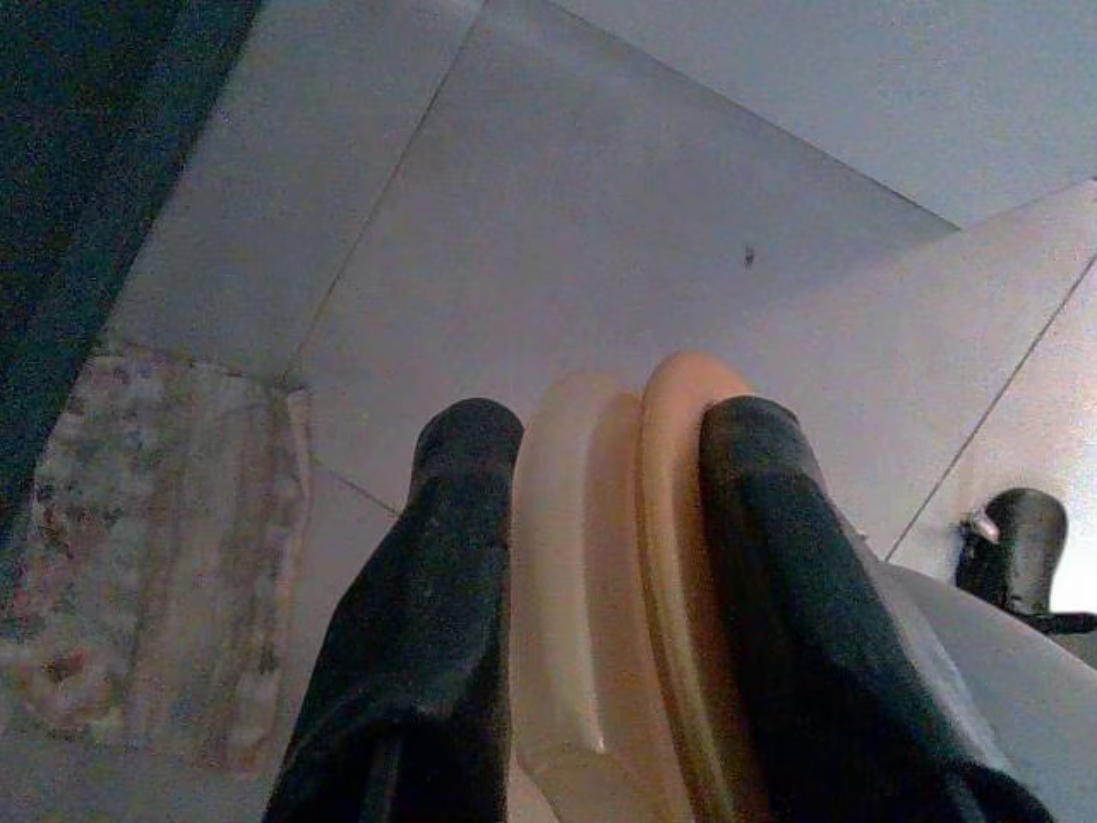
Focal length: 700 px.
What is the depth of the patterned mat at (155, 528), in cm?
71.3
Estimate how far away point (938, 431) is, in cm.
61.8
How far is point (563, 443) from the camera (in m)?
0.087
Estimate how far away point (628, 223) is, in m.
0.642
